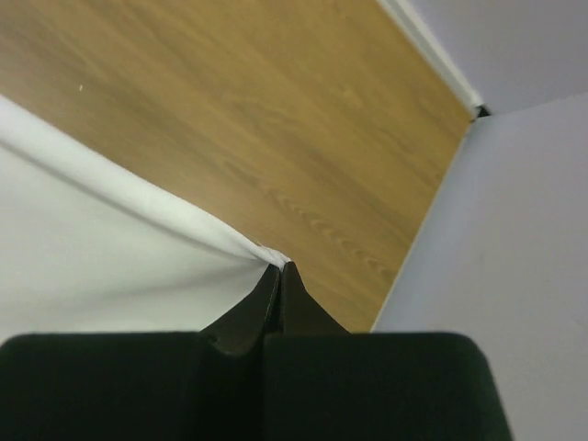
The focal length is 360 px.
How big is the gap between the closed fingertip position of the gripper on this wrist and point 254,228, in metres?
0.246

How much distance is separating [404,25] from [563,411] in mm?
474

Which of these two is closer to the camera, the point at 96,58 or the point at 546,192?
the point at 96,58

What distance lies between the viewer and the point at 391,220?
1.597 ft

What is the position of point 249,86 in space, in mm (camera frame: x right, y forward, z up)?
(-49, 382, 144)

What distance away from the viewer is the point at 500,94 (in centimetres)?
54.6

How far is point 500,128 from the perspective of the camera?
1.835ft

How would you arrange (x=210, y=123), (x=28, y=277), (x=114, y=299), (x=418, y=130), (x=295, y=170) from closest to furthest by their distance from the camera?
(x=28, y=277)
(x=114, y=299)
(x=210, y=123)
(x=295, y=170)
(x=418, y=130)

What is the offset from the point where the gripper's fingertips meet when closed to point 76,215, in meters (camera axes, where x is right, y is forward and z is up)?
(-0.183, 0.160, 0.026)

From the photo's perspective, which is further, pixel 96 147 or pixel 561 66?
pixel 561 66

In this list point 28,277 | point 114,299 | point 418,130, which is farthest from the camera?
point 418,130

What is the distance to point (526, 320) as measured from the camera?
0.389 meters

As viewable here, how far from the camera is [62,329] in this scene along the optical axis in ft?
1.031

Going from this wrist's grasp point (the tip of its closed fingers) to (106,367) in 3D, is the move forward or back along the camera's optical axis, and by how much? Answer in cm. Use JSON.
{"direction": "back", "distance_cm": 11.7}

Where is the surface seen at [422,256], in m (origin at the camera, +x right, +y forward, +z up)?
(0.180, 0.518, -0.048)

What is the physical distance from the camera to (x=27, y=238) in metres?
0.293

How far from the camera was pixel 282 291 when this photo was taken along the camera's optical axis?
0.363 ft

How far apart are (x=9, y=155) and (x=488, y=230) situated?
52.7 centimetres

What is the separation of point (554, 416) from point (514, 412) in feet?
0.108

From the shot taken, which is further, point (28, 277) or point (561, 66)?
point (561, 66)

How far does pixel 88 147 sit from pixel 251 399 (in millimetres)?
325

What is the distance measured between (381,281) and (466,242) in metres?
0.132

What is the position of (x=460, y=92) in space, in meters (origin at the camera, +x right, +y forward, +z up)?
(0.250, 0.547, 0.198)

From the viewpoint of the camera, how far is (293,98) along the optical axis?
40.7 centimetres

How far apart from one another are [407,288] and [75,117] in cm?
43.6

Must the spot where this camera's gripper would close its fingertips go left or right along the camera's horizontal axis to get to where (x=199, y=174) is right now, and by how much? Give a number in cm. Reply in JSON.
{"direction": "left", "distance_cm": 9.0}

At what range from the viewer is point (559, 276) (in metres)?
0.387
